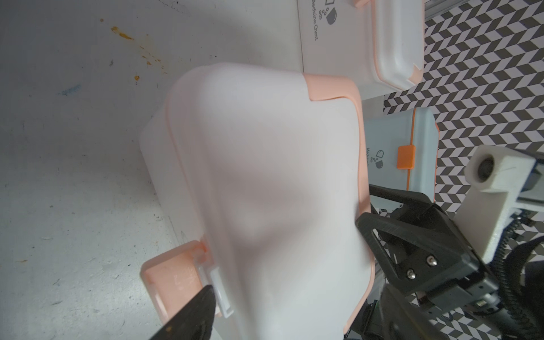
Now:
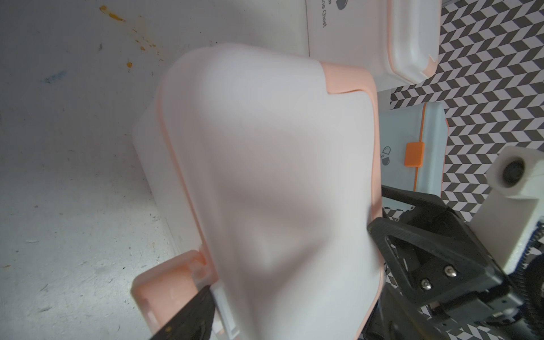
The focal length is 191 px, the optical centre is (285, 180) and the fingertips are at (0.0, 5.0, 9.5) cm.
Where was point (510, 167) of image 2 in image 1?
[483, 164]
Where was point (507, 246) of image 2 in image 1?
[485, 237]
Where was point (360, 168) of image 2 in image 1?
[346, 167]
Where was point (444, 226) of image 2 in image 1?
[429, 221]
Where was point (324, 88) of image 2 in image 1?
[307, 96]
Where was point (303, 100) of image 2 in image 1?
[291, 107]
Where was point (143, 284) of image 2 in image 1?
[150, 265]
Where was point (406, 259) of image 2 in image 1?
[395, 254]
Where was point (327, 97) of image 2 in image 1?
[311, 104]
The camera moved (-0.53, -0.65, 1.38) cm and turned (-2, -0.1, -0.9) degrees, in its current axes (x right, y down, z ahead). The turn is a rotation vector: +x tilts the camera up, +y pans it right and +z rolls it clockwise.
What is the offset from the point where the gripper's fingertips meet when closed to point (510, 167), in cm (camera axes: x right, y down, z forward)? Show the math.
In image 1: (483, 164)
Lens distortion: small
Without the rotation = (483, 164) rotated by (2, 0.1, 0.9) degrees = (485, 160)
Shift in x = 485 − 510 = -25 px
Pixels from centre = 485 − 285 = 200 px
Depth = (focal length × move right − pixels from centre × move ahead) / shift = (191 × (-0.53) − 200 × 1.38) / (-25) = (-101.23 − 276) / (-25) = -377.23 / (-25) = 15.1 cm
Right of the camera = (x − centre x) × depth / focal length = (510 − 285) × 15.1 / 191 = 17.8 cm
Down from the camera = (y − centre y) × depth / focal length = (167 − 180) × 15.1 / 191 = -1.0 cm
Offset = (right, down, depth) − fingertips = (17.8, -1.0, 15.1) − (0.0, 5.0, 9.5) = (17.8, -6.0, 5.6) cm
If I closed now, would that point be between the fingertips? no
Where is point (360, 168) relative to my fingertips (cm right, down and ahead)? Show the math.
In image 1: (346, 167)
Lens distortion: small
Without the rotation = (346, 167) rotated by (2, 0.1, 0.9) degrees = (347, 161)
Shift in x = 347 − 360 = -13 px
Pixels from centre = 347 − 285 = 62 px
Depth = (focal length × move right − pixels from centre × move ahead) / shift = (191 × (-0.53) − 62 × 1.38) / (-13) = (-101.23 − 85.56) / (-13) = -186.79 / (-13) = 14.4 cm
Right of the camera = (x − centre x) × depth / focal length = (360 − 285) × 14.4 / 191 = 5.7 cm
Down from the camera = (y − centre y) × depth / focal length = (168 − 180) × 14.4 / 191 = -0.9 cm
Offset = (right, down, depth) − fingertips = (5.7, -0.9, 14.4) − (0.0, 5.0, 9.5) = (5.7, -5.9, 4.9) cm
If I closed now, would that point be between the fingertips? no
